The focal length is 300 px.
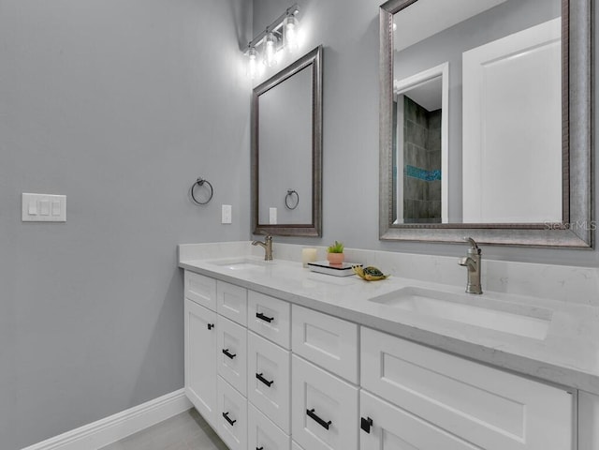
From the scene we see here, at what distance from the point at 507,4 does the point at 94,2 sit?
1821mm

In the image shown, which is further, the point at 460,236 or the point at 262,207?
the point at 262,207

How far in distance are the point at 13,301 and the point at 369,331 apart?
1.50m

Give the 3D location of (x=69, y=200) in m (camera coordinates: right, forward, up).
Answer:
(-1.08, 1.43, 0.12)

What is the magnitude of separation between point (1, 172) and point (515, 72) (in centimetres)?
201

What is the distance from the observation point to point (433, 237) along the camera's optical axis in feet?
3.99

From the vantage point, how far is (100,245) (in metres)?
1.53

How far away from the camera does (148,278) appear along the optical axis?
1690 mm

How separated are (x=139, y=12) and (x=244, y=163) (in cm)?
99

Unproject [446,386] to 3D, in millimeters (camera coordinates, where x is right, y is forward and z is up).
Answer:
(311, 642, -341)

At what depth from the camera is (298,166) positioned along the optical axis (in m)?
1.83

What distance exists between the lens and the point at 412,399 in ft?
2.27

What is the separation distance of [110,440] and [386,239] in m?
1.70

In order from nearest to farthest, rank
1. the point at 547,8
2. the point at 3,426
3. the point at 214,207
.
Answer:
the point at 547,8
the point at 3,426
the point at 214,207

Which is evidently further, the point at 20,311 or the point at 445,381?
the point at 20,311

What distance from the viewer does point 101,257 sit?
1529 mm

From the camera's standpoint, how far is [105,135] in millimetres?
1535

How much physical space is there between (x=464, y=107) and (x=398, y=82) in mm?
326

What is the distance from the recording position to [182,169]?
5.91 feet

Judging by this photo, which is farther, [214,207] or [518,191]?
[214,207]

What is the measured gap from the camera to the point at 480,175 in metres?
1.10

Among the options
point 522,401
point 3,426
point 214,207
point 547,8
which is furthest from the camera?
point 214,207

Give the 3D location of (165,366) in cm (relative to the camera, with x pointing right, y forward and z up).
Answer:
(-77, 175, -81)
